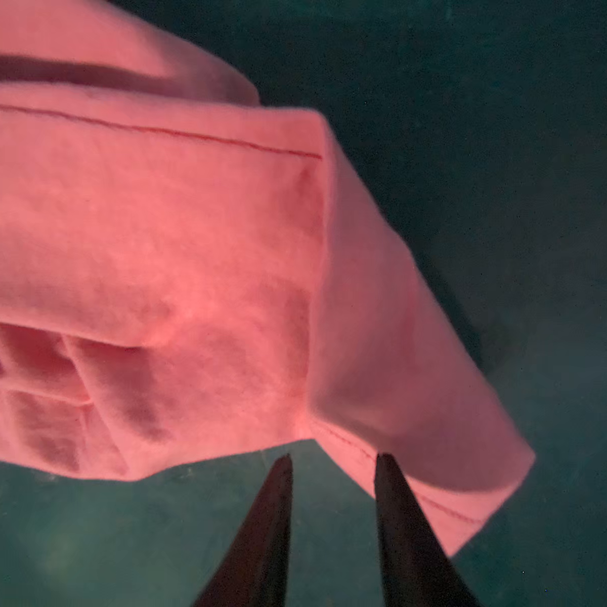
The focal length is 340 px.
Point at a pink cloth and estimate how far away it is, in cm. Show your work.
Location: (135, 292)
Endpoints: (137, 478), (220, 61)
Apparent size = √((220 - 137)² + (478 - 61)²) = 425 px
Actual size ≈ 14.2 cm
Depth = focal length × actual size / apparent size = 340 × 14.2 / 425 = 11.4 cm
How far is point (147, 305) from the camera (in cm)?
11.2
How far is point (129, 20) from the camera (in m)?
0.09
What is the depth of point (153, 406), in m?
0.12
